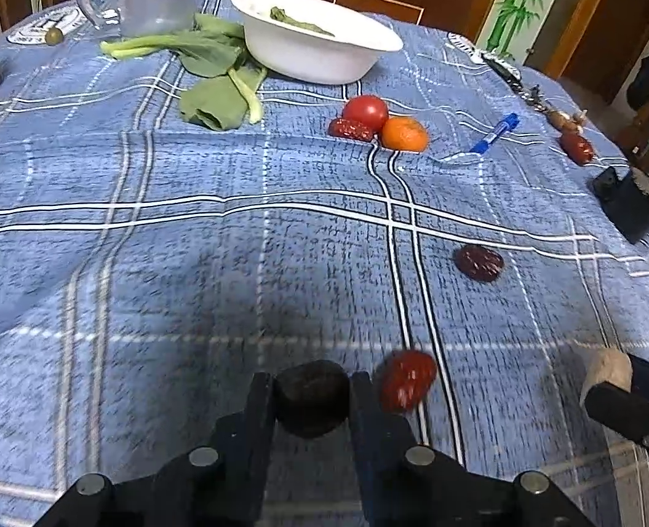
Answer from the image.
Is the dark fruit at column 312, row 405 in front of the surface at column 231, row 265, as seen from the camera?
yes
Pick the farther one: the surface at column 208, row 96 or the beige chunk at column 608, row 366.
It would be the surface at column 208, row 96.
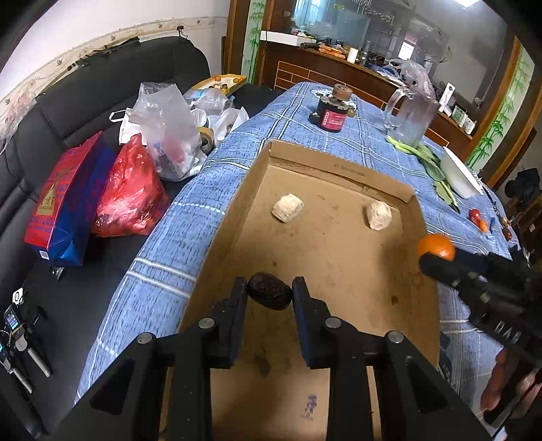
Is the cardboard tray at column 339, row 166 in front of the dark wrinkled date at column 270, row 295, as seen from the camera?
no
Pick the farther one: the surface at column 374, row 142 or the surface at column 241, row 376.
It would be the surface at column 374, row 142.
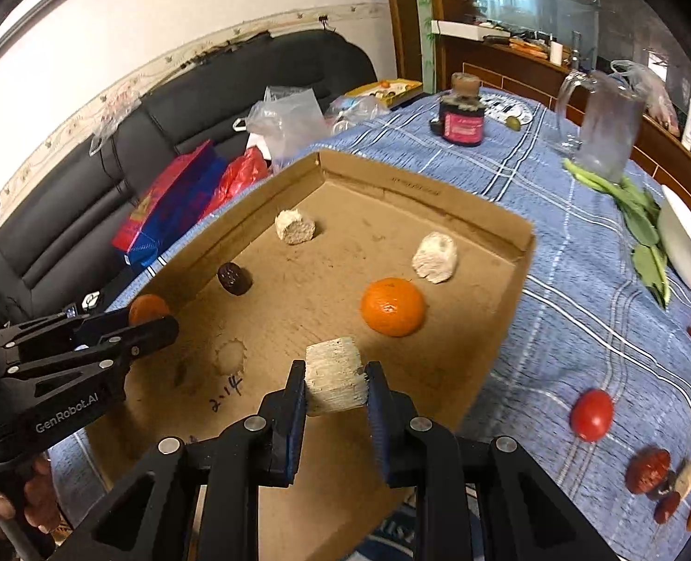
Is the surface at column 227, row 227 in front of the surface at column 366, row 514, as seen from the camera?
no
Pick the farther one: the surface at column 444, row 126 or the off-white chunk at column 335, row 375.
It would be the surface at column 444, row 126.
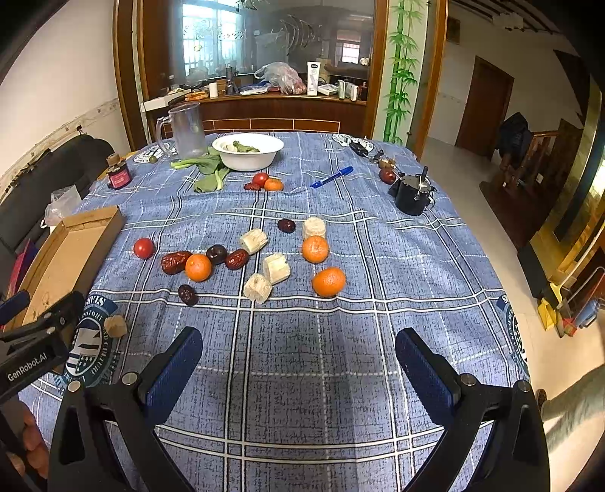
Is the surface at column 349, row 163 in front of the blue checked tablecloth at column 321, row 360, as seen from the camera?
no
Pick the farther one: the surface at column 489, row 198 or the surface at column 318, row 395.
It would be the surface at column 489, row 198.
